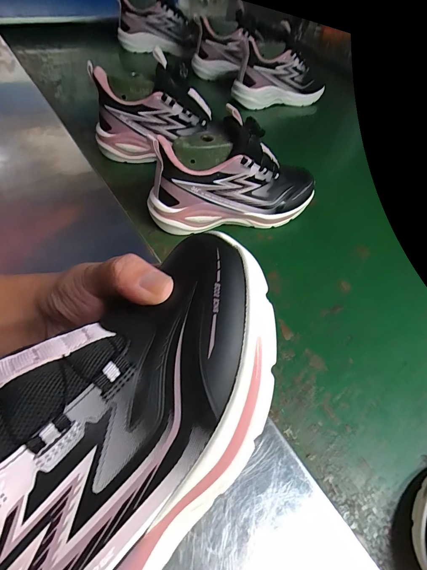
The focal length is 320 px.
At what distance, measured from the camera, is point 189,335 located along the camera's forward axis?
147 mm

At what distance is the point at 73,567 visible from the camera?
11.9 cm

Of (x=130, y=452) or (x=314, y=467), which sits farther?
(x=314, y=467)

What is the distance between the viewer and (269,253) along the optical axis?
0.431 meters

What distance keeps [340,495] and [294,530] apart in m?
0.064

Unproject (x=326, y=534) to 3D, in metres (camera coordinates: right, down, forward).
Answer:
(0.080, 0.177, 0.227)

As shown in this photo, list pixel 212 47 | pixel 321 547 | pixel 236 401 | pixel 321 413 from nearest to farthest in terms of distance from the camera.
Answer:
pixel 236 401 → pixel 321 547 → pixel 321 413 → pixel 212 47

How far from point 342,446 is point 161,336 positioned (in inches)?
9.24

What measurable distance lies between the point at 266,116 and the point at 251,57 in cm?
12.0

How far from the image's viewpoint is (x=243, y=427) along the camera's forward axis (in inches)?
5.59

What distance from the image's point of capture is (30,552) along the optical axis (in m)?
0.115

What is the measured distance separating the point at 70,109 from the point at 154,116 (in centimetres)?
39.2

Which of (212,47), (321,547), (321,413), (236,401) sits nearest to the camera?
(236,401)

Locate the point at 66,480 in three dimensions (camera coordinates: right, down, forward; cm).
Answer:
(-5.6, 7.4, 12.2)

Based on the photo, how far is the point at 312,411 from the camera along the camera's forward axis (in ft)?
1.007

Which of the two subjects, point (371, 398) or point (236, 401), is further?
point (371, 398)

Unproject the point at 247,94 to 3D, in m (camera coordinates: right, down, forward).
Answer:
(0.068, -0.384, 0.646)

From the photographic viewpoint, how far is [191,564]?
20.4cm

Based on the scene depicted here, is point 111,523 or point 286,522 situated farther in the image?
point 286,522

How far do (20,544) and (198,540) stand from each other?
0.138m

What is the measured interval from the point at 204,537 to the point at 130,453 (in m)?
0.133

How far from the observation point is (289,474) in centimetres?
24.4

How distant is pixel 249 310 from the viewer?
0.499 feet
